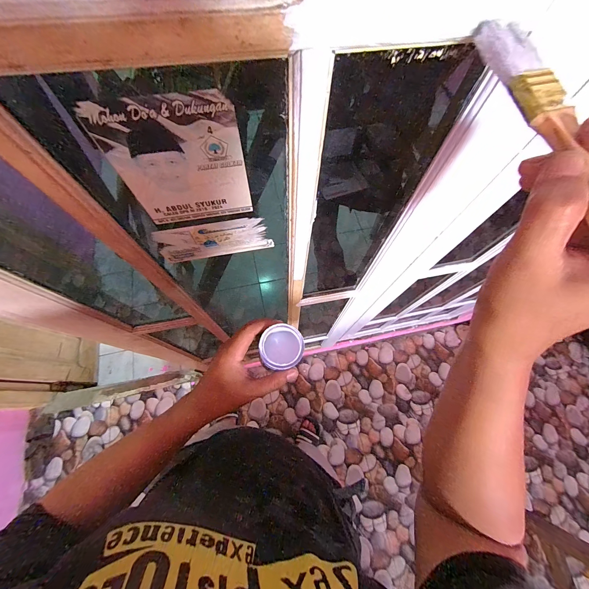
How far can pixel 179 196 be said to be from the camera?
0.255 meters

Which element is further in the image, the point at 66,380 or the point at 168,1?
the point at 66,380

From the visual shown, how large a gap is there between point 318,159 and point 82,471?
18.14 inches

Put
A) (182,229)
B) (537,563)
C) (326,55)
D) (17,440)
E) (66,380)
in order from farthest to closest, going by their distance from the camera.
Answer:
(66,380) → (17,440) → (537,563) → (182,229) → (326,55)

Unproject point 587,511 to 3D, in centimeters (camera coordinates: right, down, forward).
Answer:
(137.5, 101.5, 122.6)

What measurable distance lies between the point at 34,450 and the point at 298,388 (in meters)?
1.310

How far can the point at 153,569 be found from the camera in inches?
7.98

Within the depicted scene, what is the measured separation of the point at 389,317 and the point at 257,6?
110.5 cm

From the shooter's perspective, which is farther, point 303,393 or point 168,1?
point 303,393

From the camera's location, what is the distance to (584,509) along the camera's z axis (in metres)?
1.229

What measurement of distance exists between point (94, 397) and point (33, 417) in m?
0.306

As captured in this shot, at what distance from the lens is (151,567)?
203 millimetres

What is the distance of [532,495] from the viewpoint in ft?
4.160

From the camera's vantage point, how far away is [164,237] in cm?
30.1

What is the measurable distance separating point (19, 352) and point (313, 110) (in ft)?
6.000

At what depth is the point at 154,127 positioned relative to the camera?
19.0 cm

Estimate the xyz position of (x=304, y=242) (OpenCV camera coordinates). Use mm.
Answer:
(14, -72, 358)

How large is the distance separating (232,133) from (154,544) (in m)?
0.343

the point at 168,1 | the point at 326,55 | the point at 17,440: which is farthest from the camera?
the point at 17,440

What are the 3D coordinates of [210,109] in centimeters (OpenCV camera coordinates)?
(-5.9, -13.1, 18.6)

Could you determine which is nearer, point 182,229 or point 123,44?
point 123,44

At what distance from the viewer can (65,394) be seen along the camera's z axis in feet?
4.654

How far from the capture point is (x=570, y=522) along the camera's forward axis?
1.223m
